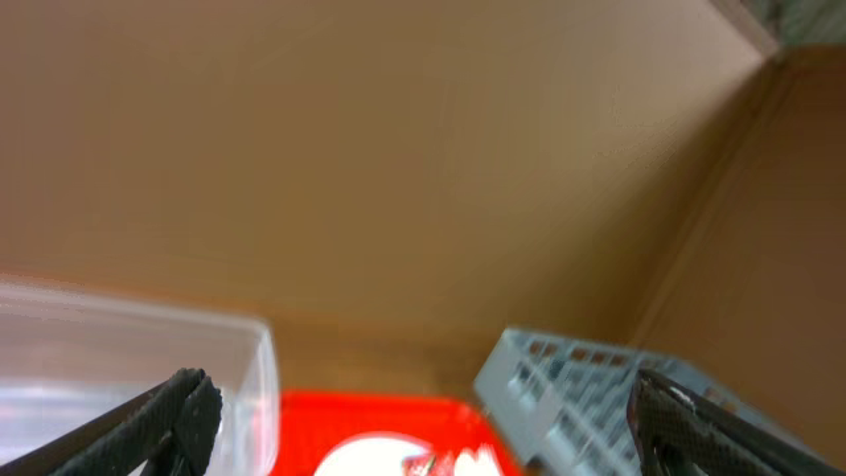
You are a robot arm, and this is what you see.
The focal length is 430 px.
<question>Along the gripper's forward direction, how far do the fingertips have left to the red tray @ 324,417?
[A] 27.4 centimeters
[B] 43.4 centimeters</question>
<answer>[A]</answer>
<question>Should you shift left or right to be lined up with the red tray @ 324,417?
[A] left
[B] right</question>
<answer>[A]</answer>
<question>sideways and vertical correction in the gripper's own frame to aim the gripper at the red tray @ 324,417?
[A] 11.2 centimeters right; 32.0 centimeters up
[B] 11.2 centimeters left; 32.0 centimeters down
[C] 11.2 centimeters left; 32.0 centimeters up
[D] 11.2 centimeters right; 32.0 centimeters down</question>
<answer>[B]</answer>
